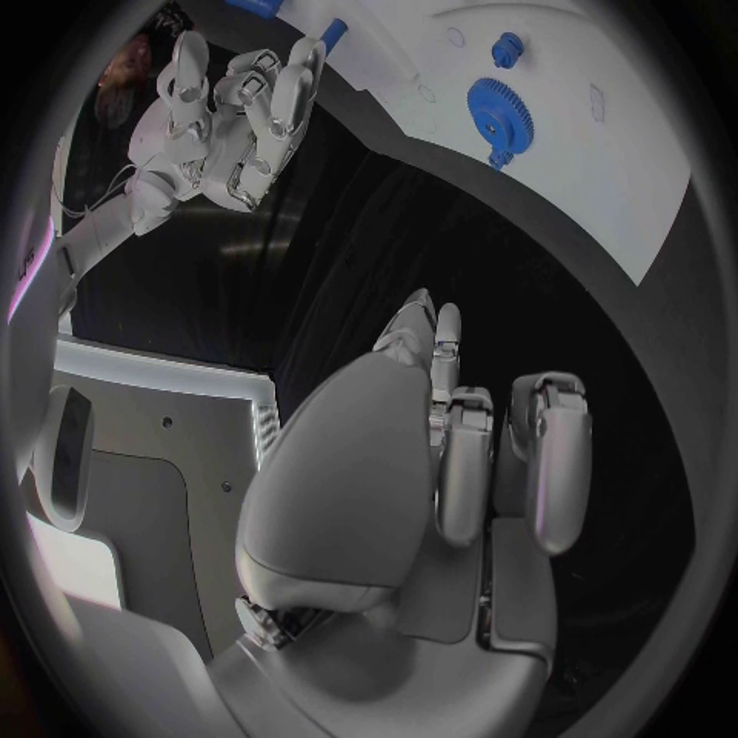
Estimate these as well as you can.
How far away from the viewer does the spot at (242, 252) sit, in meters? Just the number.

0.898

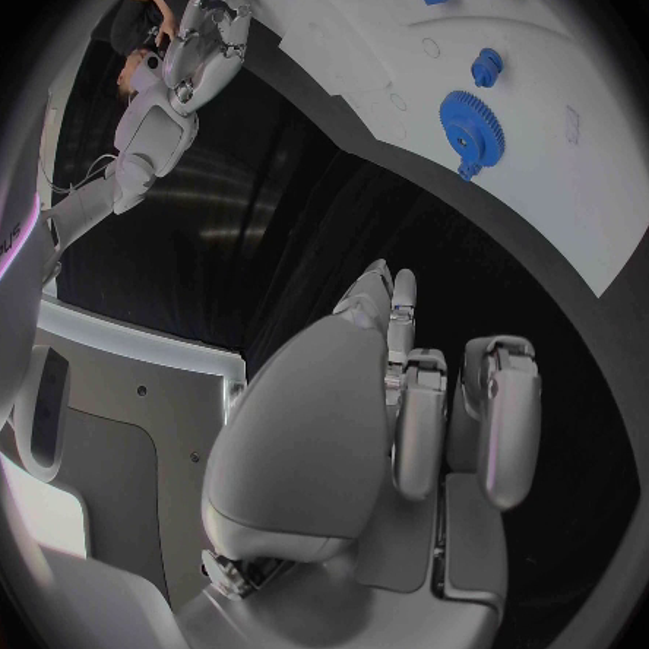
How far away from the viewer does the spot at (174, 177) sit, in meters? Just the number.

0.691

